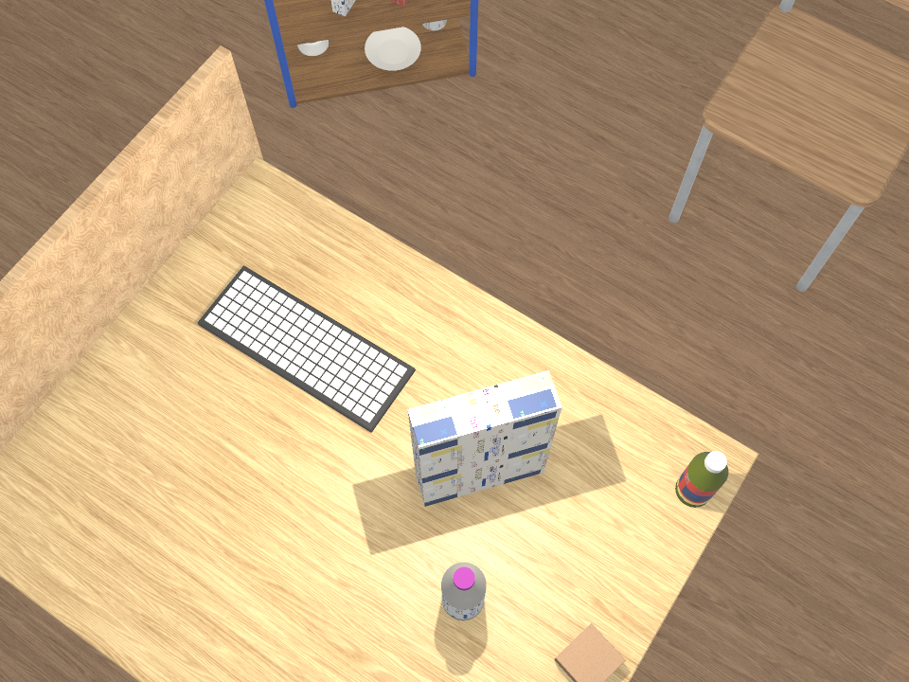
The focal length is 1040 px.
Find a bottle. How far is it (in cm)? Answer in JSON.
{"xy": [702, 478], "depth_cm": 153.7}
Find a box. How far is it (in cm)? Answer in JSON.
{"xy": [590, 657], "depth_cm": 152.9}
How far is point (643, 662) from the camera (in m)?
2.35
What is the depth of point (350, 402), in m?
1.70
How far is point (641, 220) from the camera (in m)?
2.81
